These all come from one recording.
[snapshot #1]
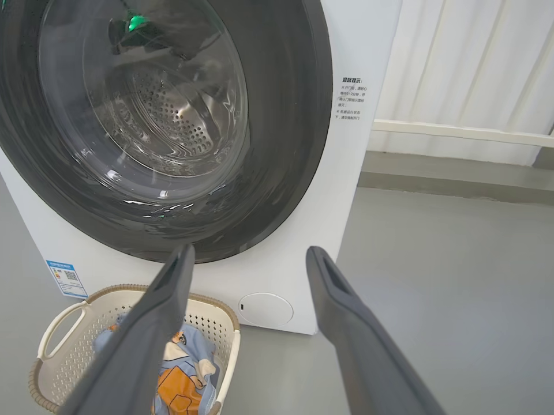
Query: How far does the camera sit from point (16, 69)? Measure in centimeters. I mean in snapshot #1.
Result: Around 31.8cm.
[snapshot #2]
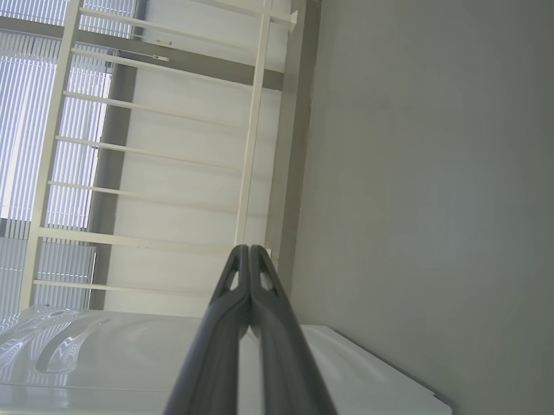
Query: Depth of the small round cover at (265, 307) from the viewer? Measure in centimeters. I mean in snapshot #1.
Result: Around 53.1cm.
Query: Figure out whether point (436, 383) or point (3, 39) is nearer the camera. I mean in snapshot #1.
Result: Point (3, 39).
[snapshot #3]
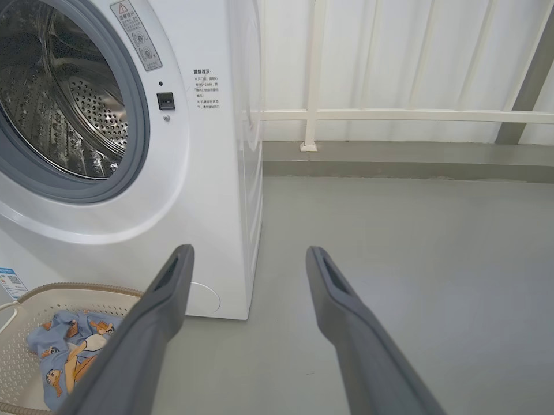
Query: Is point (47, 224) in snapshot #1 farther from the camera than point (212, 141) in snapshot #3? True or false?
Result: True.
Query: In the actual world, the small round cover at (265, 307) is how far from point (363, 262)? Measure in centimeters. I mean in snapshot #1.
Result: Around 37.5cm.
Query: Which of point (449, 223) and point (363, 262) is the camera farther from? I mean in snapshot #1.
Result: Point (449, 223).
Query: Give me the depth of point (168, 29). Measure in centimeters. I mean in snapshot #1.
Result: Around 33.1cm.
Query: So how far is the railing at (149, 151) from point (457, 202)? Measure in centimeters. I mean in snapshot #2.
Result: Around 101.5cm.
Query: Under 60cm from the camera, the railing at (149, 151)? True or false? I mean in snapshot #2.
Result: False.
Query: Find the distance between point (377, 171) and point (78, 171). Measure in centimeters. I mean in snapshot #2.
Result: Around 102.1cm.
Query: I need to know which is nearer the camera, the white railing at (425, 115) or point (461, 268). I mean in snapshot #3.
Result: Point (461, 268).
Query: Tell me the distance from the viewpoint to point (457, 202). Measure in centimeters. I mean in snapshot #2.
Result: Around 53.1cm.
